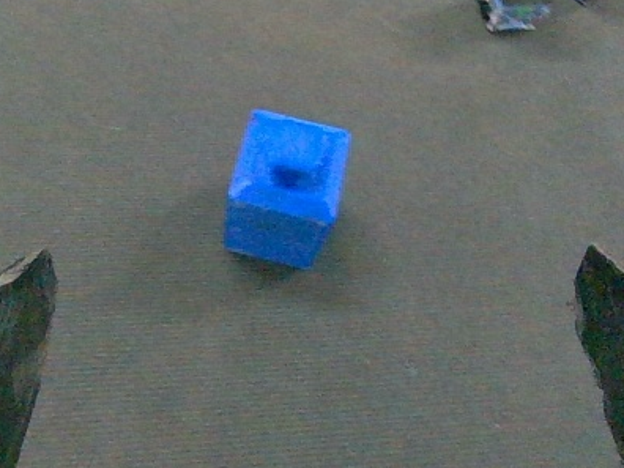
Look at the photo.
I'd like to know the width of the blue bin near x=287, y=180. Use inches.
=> About 1.8in across.
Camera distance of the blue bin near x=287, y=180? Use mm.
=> Roughly 272mm.
